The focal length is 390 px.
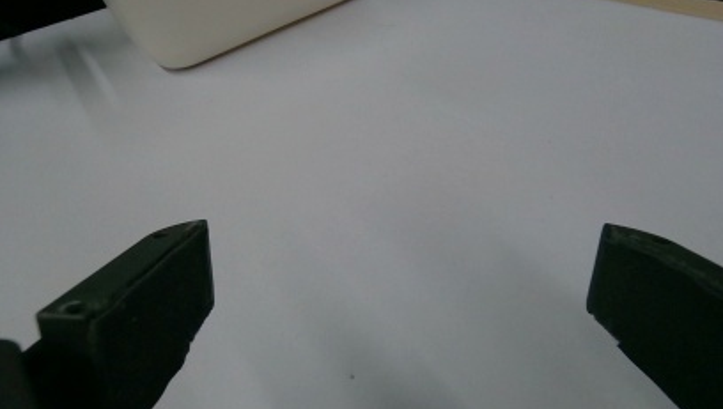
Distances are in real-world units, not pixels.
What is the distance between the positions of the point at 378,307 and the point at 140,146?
225mm

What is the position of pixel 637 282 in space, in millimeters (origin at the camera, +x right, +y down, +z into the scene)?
(55, 16, 77)

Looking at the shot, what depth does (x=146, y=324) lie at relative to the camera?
65 mm

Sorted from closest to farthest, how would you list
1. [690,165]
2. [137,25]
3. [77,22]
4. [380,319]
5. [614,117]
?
1. [380,319]
2. [690,165]
3. [614,117]
4. [137,25]
5. [77,22]

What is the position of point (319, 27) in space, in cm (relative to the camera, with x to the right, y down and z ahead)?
(-4.2, -17.9, 38.7)

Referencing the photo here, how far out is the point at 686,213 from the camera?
7.00 inches

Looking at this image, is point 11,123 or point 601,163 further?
point 11,123

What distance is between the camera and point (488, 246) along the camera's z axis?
18.3cm

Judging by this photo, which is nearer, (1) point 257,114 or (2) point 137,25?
(1) point 257,114

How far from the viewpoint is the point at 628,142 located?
0.22m

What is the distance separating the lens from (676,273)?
0.07m

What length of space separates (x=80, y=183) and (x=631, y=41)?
1.369ft

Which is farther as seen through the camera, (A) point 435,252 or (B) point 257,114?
(B) point 257,114

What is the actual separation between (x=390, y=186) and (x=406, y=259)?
50 mm

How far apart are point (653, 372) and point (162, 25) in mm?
382

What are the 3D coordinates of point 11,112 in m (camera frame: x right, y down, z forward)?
(-0.320, -0.084, 0.349)

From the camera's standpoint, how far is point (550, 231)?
0.18 meters

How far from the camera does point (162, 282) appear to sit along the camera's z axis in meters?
0.07

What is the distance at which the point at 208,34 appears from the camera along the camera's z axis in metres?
0.34

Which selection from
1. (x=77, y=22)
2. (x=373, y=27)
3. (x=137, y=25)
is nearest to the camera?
(x=137, y=25)

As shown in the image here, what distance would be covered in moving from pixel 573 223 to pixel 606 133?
7.8 cm

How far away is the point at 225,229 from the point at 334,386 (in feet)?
0.36

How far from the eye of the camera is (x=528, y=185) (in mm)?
204
